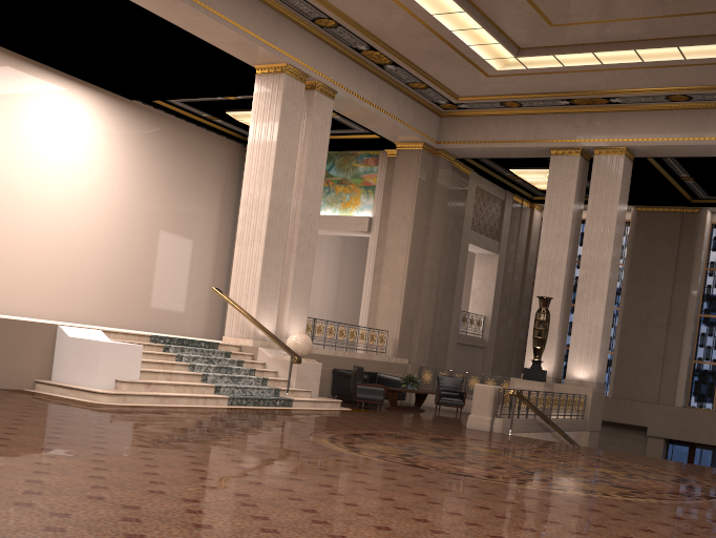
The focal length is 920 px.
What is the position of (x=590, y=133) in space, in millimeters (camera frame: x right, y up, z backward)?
(5235, 3005, -21335)

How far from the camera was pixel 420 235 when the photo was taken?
23107mm

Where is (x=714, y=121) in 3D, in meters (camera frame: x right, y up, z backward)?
(7.50, 3.07, -19.98)

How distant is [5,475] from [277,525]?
1.93 m

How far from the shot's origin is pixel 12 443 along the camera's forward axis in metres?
7.42

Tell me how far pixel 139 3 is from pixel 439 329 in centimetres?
1184

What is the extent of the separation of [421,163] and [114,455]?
53.6 ft

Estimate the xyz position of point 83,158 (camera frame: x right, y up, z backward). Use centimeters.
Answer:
(-619, 247, -2116)

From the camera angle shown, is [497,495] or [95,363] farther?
[95,363]

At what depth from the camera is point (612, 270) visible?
2095 cm

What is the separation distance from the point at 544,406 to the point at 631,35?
7.05 m

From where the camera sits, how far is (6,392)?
39.7 ft

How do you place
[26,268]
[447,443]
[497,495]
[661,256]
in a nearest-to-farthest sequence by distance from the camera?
1. [497,495]
2. [447,443]
3. [26,268]
4. [661,256]

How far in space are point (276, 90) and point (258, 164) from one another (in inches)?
56.0

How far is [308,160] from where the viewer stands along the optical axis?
1882 centimetres

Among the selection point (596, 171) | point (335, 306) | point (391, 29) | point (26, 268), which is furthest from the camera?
point (335, 306)

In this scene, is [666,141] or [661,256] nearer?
[666,141]

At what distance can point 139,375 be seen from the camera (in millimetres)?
13478

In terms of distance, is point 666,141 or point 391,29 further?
point 666,141

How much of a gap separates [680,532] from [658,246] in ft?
68.8

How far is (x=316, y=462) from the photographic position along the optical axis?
8.65 m

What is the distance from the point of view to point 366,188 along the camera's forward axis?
24459 millimetres

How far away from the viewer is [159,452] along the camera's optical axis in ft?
26.3
